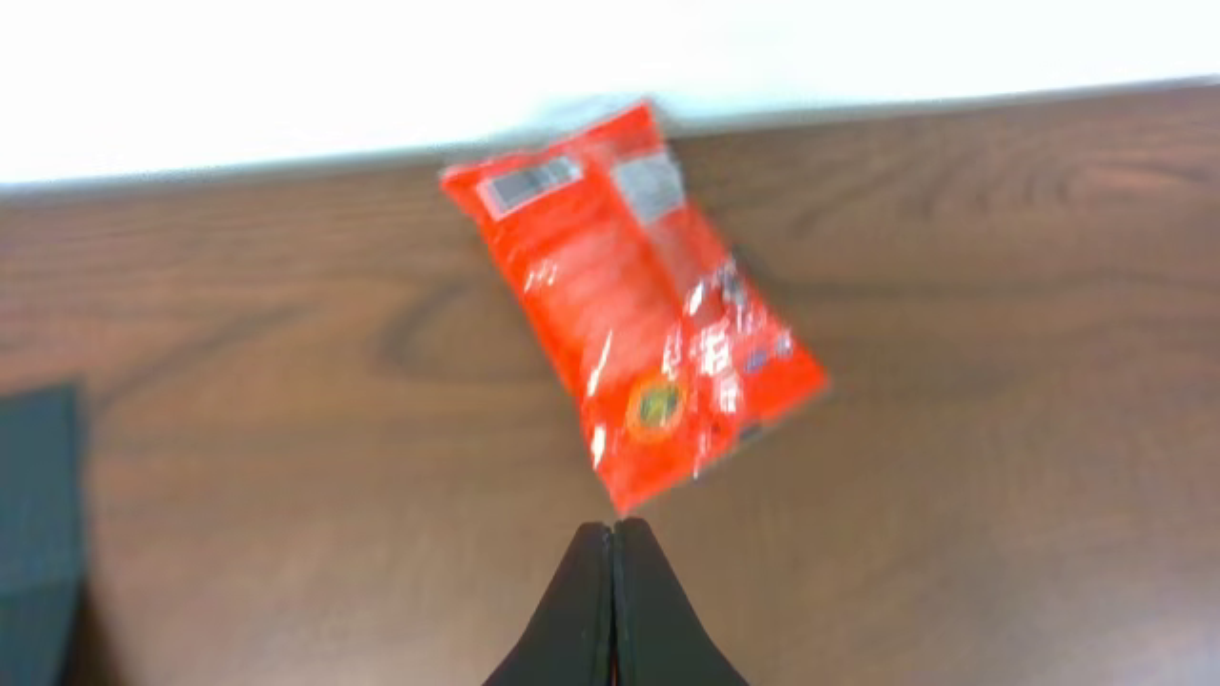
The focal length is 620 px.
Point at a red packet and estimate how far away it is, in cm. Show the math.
Position in the image: (683, 364)
Endpoints: (561, 142), (725, 451)
Size in the image = sqrt((725 - 561)**2 + (451 - 142)**2) = 350 px
Physical size ~ 15.8 cm
Distance = focal length * physical size / size in the image = 620 * 15.8 / 350 = 28.0 cm
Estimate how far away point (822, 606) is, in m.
0.276
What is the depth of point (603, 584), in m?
0.074
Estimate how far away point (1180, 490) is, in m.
0.310
